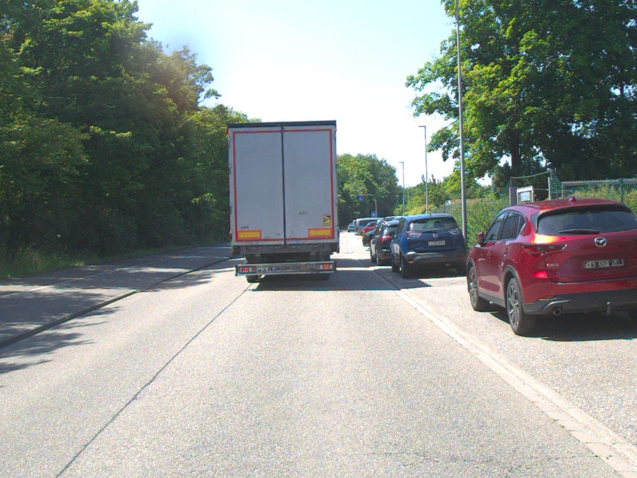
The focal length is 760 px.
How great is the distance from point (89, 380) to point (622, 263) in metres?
6.06

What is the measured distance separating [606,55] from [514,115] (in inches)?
167

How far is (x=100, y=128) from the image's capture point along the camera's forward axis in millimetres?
30629

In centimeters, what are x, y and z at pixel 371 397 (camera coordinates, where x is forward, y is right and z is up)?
(669, 47, -132)

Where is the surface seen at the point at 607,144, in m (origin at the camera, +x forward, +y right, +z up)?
(35.70, 13.58, 4.21)

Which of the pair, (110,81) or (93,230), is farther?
(93,230)

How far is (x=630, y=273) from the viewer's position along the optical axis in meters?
9.18

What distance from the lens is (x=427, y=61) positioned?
119ft

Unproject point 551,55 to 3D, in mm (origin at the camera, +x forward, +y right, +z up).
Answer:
(31676, 9765, 7300)

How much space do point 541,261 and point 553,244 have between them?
25 cm

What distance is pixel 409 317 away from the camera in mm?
12116

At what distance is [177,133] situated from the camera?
42425 mm

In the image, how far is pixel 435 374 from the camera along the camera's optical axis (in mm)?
7591

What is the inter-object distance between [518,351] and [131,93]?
27.0m

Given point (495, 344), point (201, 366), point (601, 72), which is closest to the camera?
point (201, 366)

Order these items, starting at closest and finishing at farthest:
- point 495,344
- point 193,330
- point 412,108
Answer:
point 495,344 → point 193,330 → point 412,108

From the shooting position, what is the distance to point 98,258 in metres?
34.3

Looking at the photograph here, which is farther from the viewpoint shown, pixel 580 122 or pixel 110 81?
pixel 580 122

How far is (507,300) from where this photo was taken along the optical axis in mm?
10556

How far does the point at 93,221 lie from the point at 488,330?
28.7m

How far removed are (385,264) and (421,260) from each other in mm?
6461

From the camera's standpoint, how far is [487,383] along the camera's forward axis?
7.30m

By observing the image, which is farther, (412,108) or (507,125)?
(412,108)
